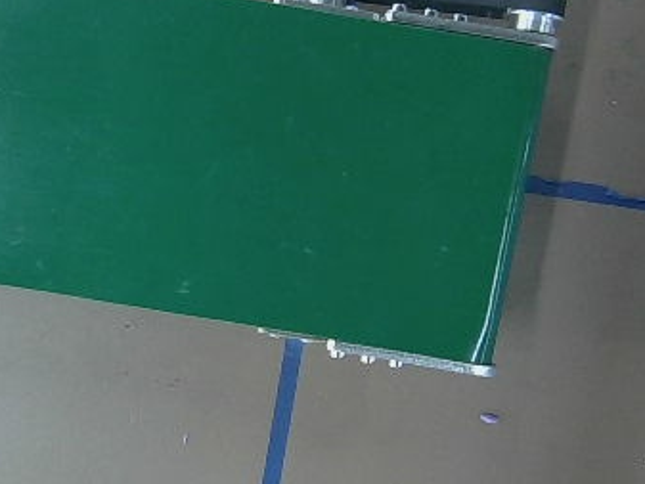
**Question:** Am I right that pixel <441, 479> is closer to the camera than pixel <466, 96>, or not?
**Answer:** No

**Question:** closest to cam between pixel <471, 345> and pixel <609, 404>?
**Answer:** Pixel <471, 345>

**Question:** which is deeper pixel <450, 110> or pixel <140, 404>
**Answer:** Pixel <140, 404>

